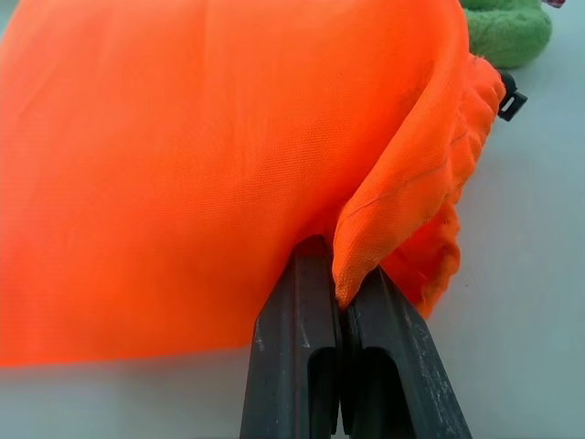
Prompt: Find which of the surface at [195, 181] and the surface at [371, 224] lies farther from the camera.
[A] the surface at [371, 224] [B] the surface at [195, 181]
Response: B

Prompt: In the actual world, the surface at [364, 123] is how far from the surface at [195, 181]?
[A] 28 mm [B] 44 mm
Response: B

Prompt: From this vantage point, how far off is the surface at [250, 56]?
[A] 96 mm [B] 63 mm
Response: A

